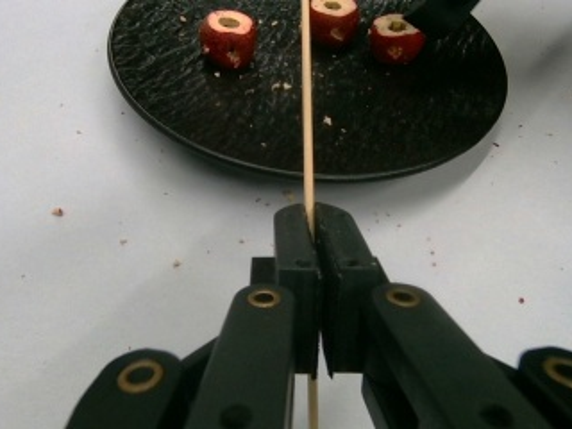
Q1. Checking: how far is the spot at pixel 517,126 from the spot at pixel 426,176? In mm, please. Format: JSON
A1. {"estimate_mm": 72}

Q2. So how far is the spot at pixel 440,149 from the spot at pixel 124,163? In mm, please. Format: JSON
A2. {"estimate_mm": 140}

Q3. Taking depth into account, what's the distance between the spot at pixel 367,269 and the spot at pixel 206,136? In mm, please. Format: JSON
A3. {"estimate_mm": 107}

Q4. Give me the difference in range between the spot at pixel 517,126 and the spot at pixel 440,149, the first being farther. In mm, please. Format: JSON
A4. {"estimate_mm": 47}

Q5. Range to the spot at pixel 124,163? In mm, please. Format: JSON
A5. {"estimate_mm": 175}

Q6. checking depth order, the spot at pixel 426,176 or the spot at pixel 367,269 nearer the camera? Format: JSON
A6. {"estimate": "spot at pixel 367,269"}

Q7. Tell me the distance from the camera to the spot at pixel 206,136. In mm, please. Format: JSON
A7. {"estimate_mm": 160}

